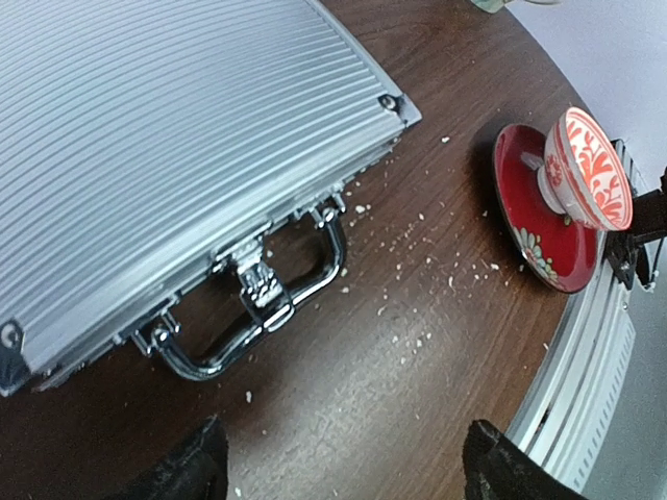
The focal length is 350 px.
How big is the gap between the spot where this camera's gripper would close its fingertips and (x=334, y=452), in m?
0.087

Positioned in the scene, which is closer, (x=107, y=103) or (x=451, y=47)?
(x=107, y=103)

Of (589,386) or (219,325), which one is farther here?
(589,386)

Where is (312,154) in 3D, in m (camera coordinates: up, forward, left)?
(0.040, 0.128, 0.012)

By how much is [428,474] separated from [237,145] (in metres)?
0.205

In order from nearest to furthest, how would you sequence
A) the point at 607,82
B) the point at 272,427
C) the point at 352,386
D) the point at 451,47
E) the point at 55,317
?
the point at 55,317
the point at 272,427
the point at 352,386
the point at 451,47
the point at 607,82

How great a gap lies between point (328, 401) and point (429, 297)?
0.088 metres

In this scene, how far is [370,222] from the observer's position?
0.678ft

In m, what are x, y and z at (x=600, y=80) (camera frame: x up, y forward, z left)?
(0.291, 0.410, -0.417)

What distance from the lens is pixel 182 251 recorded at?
103mm

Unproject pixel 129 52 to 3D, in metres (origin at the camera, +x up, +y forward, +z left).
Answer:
(0.083, 0.106, 0.085)

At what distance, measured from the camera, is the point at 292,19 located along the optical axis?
0.464 feet

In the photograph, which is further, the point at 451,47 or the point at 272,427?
the point at 451,47

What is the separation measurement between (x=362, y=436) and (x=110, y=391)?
13.0 cm

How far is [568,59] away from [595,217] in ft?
1.271

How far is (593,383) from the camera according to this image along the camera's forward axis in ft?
0.878

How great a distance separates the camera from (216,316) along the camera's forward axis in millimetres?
159

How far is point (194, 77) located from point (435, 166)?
0.177 meters

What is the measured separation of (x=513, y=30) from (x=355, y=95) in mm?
423

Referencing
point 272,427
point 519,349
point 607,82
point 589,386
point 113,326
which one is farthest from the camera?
point 607,82

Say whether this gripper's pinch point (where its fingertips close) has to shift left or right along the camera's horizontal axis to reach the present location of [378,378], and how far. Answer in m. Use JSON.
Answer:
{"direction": "right", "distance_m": 0.019}

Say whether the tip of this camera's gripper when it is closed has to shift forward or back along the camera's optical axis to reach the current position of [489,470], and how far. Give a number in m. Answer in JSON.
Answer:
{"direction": "back", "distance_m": 0.019}

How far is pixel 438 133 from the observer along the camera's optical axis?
0.826ft

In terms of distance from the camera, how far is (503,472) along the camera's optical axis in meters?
0.066

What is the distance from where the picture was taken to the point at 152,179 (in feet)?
0.334

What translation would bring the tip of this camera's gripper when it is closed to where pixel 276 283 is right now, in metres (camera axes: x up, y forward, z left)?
(0.043, 0.058, 0.030)

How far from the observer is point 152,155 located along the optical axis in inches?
4.06
